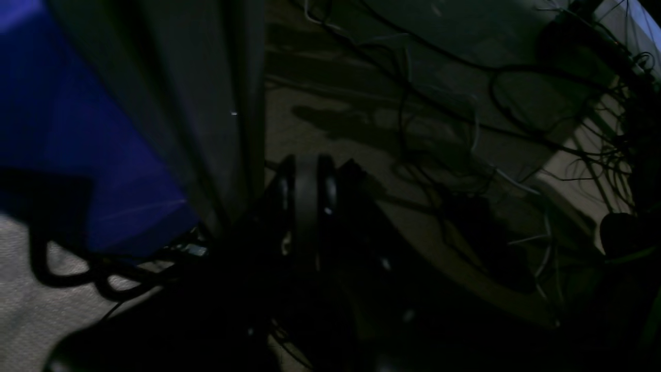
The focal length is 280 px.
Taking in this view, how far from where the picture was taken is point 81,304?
1.581 ft

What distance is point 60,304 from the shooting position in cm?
47.4

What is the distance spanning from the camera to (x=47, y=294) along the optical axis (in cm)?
47.4

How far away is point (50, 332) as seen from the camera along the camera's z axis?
0.46m

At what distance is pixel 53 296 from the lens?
1.559ft

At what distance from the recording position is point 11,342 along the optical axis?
0.44 meters
